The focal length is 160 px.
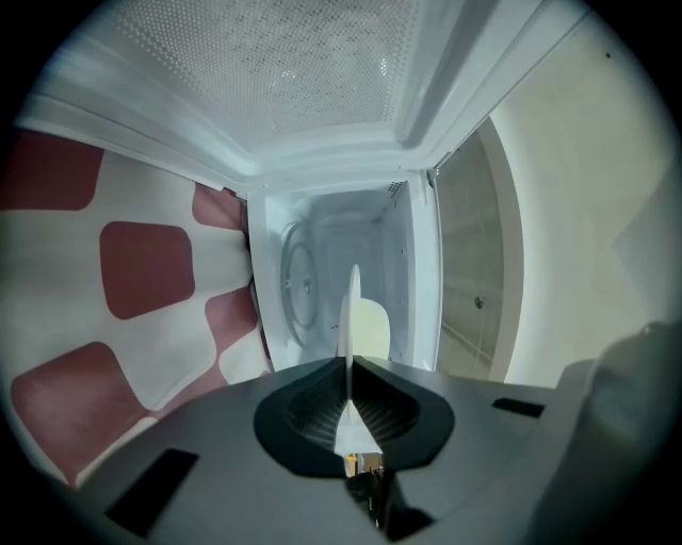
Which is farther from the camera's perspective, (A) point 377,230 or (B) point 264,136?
(A) point 377,230

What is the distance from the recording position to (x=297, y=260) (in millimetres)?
270

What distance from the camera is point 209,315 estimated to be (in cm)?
13.8

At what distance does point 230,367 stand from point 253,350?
0.048 m

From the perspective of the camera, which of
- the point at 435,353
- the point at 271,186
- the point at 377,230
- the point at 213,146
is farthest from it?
the point at 377,230

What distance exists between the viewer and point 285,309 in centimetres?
21.5

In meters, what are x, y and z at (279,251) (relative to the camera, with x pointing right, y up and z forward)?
(-0.087, 0.033, 0.214)

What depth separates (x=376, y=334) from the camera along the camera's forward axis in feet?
0.456

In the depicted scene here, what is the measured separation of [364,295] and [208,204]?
39.9 cm

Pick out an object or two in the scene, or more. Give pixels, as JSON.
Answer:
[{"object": "plate", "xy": [351, 310]}]

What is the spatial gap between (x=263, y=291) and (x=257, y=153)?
156 mm

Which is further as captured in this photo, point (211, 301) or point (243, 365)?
point (243, 365)

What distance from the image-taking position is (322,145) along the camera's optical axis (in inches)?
4.65

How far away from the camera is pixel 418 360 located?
7.68 inches

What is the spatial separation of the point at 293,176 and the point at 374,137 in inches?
3.62

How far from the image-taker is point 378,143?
0.381 ft

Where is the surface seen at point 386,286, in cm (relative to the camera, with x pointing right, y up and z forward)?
(11.5, -3.0, 41.7)

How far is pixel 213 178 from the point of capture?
0.390 feet
